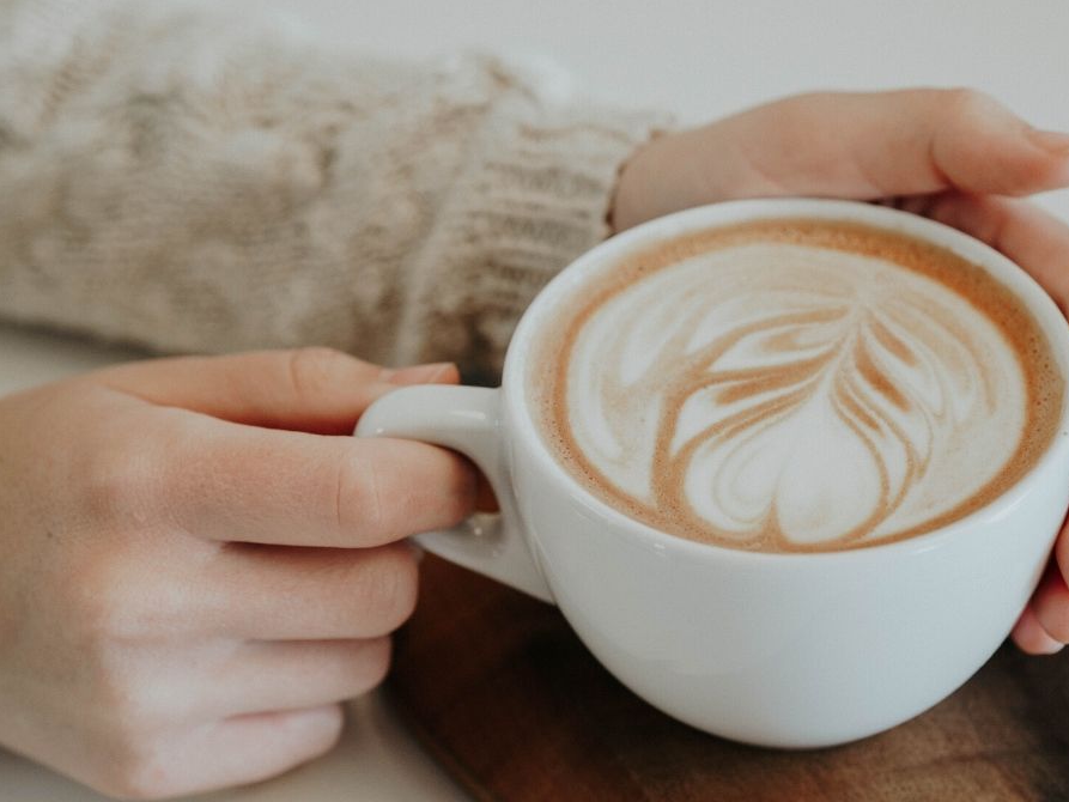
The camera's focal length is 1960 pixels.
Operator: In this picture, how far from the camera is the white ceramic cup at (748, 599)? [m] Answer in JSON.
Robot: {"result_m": 0.335}
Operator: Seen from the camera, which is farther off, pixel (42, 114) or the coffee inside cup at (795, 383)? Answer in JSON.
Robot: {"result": "pixel (42, 114)"}
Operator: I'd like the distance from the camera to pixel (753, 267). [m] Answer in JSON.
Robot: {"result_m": 0.410}
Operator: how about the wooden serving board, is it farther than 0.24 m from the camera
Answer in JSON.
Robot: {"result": true}
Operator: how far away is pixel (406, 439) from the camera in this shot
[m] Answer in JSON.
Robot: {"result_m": 0.375}
